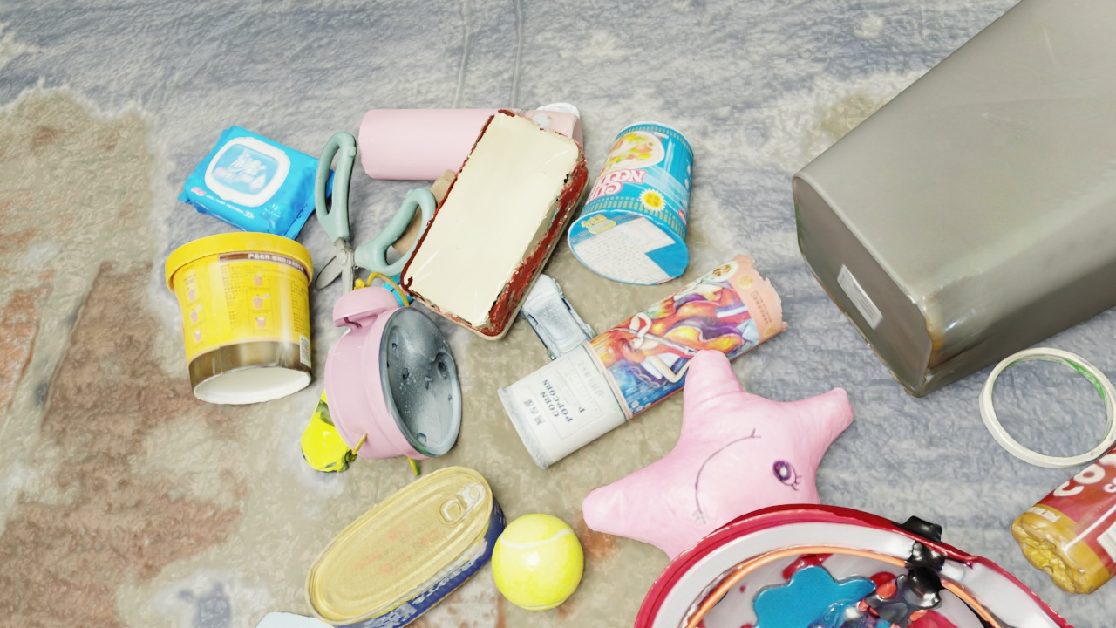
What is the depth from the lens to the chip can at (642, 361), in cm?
60.9
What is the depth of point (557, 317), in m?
0.643
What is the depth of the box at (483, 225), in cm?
63.4
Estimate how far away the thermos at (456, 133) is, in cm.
73.6
